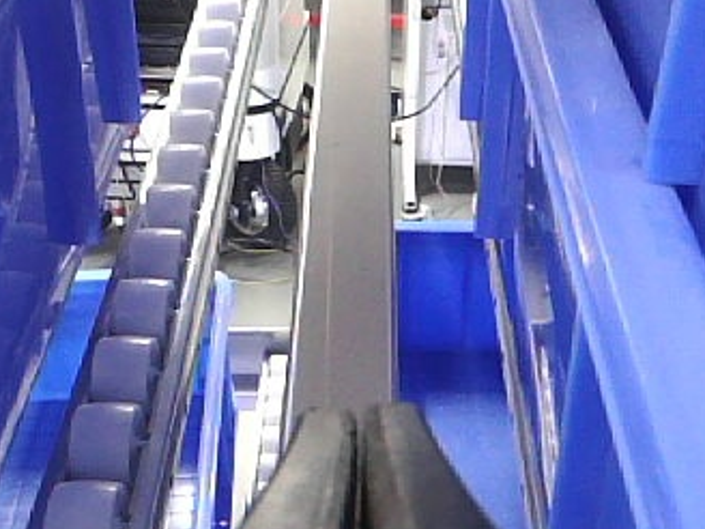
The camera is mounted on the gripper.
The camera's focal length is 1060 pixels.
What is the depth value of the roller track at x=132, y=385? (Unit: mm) 403 millimetres.
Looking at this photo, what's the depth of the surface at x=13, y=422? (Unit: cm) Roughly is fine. 37 centimetres.
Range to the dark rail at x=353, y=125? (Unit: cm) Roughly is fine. 51 centimetres.
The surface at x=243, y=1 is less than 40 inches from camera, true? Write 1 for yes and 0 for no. 1
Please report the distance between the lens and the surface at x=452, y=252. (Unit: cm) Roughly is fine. 107 centimetres.
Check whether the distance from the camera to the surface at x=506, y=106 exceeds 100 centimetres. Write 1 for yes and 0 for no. 0
